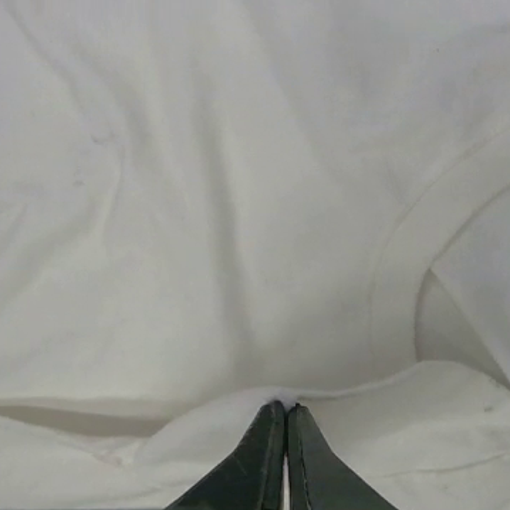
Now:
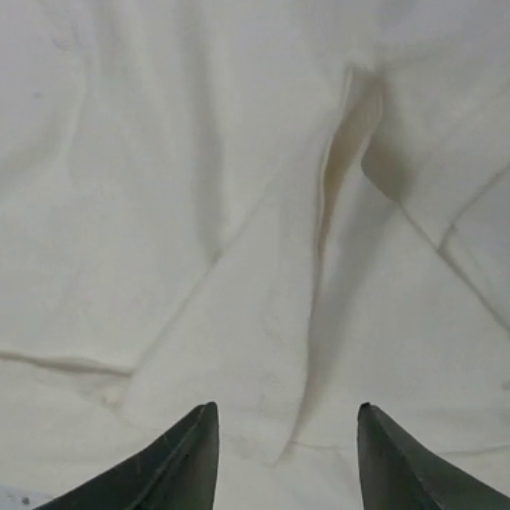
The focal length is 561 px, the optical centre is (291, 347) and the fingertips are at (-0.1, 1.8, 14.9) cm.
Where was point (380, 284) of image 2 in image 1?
[375, 323]
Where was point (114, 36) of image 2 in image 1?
[143, 134]
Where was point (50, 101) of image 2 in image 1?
[89, 187]
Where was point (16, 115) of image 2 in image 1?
[60, 199]
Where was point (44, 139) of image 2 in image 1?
[84, 218]
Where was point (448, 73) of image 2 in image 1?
[414, 150]
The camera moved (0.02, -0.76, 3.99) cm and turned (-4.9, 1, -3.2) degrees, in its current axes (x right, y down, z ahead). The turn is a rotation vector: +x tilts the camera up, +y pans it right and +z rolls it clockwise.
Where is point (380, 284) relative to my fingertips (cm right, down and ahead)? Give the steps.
Same point in image 1: (375, 323)
Lens distortion: small, but there's too little parallax to triangulate reliably
Estimated depth ≈ 22.9 cm
Right of the camera = (x - centre x) · depth / focal length = (380 - 291) · 22.9 / 561 = 3.6 cm
Down from the camera = (y - centre y) · depth / focal length = (284 - 347) · 22.9 / 561 = -2.6 cm
From the fingertips = (right, down, depth) - fingertips = (3.6, -2.6, 22.9) - (-0.1, 1.8, 14.9) = (3.7, -4.4, 8.0) cm
Between the fingers? no
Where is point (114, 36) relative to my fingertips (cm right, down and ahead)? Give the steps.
Same point in image 1: (143, 134)
Lens distortion: small
Corrected for the turn = (143, 134) rotated by (4.9, -1, 3.2) degrees = (141, 67)
Shift in y = 67 - 36 = 31 px
Pixels from centre = 67 - 347 = -280 px
Depth = (focal length · move down - pixels from centre · move ahead) / shift = (561 · (-0.76) - (-280) · 3.99) / 31 = (-426.36 - (-1117.2)) / 31 = 690.84 / 31 = 22.3 cm
Right of the camera ≈ -7.2 cm
Down from the camera ≈ -12.5 cm
From the fingertips = (right, down, depth) - fingertips = (-7.2, -12.5, 22.3) - (-0.1, 1.8, 14.9) = (-7.1, -14.3, 7.4) cm
Between the fingers? no
